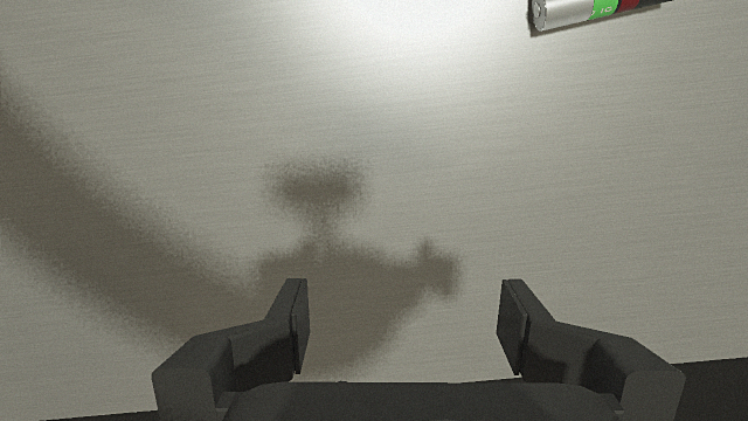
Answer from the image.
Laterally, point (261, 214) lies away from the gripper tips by 8.3 centimeters left.
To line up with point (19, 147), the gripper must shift left.
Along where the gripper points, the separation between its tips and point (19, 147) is 12.6 centimeters.
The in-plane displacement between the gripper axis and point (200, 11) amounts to 10.5 centimeters left and 10.5 centimeters up.
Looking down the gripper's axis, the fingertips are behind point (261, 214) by 12.8 centimeters.
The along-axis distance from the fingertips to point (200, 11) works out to 12.7 centimeters.
